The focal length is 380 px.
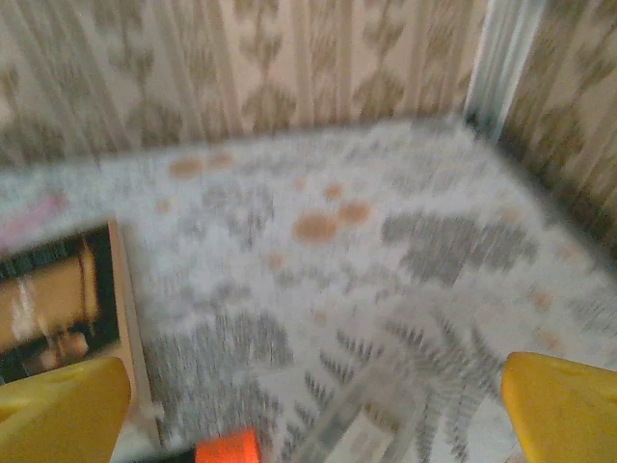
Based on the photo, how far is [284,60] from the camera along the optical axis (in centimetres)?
43.5

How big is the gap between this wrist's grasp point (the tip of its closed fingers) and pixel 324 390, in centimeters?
16.0

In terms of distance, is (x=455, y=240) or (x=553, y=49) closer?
(x=455, y=240)

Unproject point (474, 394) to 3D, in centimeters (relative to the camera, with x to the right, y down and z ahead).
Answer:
(10.2, 10.2, 23.3)

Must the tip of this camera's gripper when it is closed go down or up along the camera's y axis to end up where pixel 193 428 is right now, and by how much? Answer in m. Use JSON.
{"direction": "down", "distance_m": 0.084}

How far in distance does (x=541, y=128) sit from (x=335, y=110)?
0.803 ft

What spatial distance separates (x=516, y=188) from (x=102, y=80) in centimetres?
45.7

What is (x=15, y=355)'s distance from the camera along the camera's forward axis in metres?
0.247

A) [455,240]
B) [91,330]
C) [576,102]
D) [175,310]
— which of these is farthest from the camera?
[576,102]

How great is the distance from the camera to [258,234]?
1.127ft

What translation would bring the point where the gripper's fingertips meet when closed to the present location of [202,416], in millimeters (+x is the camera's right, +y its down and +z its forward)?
(-68, 79, 138)

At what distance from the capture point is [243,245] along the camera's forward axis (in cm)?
33.5

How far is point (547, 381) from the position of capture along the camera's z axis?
78 mm

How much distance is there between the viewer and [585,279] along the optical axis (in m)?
0.291

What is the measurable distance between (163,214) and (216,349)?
166mm

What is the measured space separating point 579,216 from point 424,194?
0.172 m

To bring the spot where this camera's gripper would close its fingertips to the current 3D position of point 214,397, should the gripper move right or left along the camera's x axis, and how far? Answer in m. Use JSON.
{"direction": "left", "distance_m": 0.063}

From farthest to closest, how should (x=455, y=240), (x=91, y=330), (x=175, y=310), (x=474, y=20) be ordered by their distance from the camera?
(x=474, y=20), (x=455, y=240), (x=175, y=310), (x=91, y=330)

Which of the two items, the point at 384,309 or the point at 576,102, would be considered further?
the point at 576,102

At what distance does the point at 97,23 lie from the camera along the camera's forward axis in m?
0.379

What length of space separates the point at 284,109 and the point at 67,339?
34.3cm

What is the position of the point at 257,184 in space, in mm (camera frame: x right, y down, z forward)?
(-56, -49, 399)

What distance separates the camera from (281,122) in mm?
484

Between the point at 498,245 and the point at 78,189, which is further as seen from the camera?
the point at 78,189

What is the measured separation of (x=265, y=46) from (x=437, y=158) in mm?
230

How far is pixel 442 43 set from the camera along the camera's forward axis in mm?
453

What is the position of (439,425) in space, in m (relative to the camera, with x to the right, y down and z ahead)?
(0.076, 0.115, 0.221)
